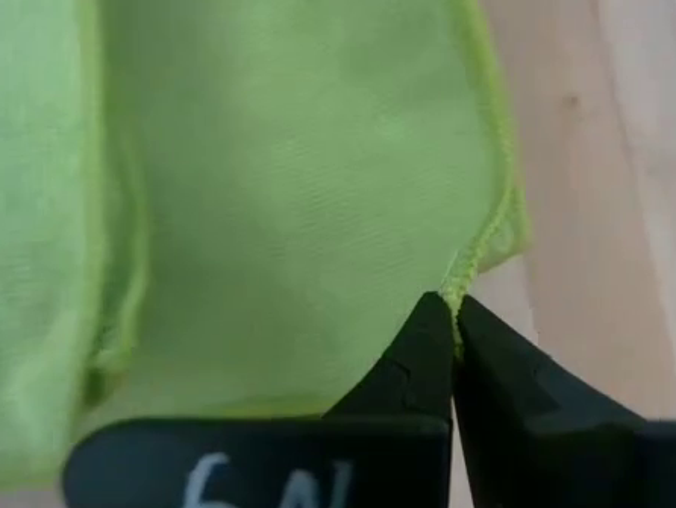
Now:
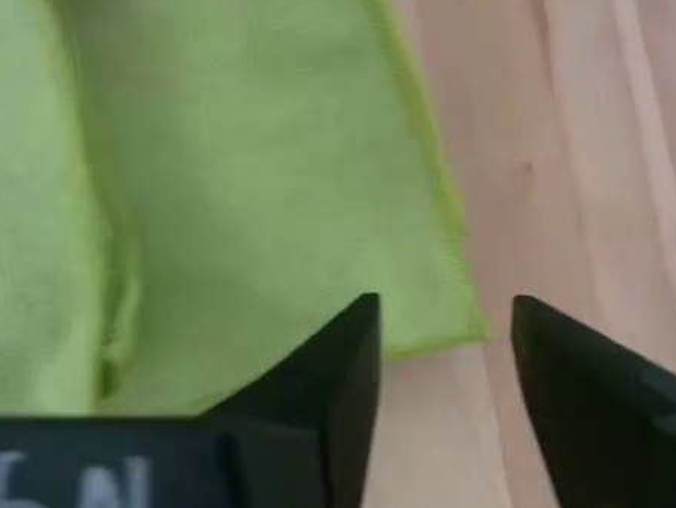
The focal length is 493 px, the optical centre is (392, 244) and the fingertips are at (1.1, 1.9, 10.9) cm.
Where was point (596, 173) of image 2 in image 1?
[645, 108]
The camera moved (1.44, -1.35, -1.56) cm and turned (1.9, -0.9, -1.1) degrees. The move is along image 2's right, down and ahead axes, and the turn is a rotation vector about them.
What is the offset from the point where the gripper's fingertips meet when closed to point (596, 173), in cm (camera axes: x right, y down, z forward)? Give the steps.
Match in image 1: (645, 108)
Lens distortion: small
With the camera's turn undone = (645, 108) rotated by (-1.9, 0.9, 1.1) degrees = (655, 129)
Parallax in x = 655 − 596 = 59 px
Pixels from centre = 655 − 392 = 263 px
Depth = (focal length × move right − pixels from centre × move ahead) ÷ parallax = (493 × 1.44 − 263 × (-1.56)) ÷ 59 = (709.92 − (-410.28)) ÷ 59 = 1120.2 ÷ 59 = 19.0 cm
Right of the camera = (x − centre x) × depth ÷ focal length = (596 − 392) × 19.0 ÷ 493 = 7.9 cm
Down from the camera = (y − centre y) × depth ÷ focal length = (173 − 244) × 19.0 ÷ 493 = -2.7 cm
From the fingertips = (right, down, depth) − fingertips = (7.9, -2.7, 19.0) − (1.1, 1.9, 10.9) = (6.8, -4.6, 8.1) cm
Between the fingers? no
